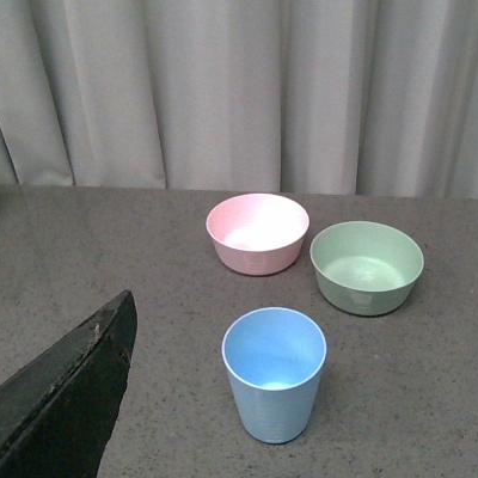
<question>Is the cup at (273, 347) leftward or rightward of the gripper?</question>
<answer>left</answer>
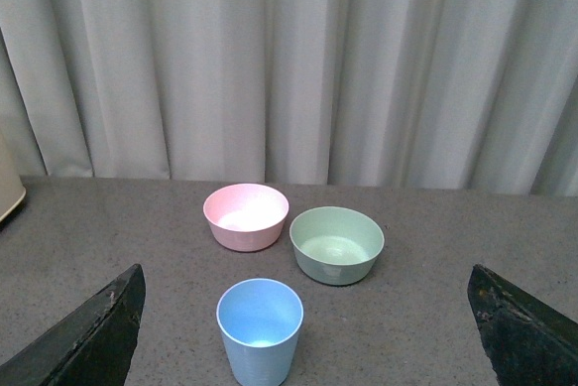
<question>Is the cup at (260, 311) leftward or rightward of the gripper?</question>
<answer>left</answer>
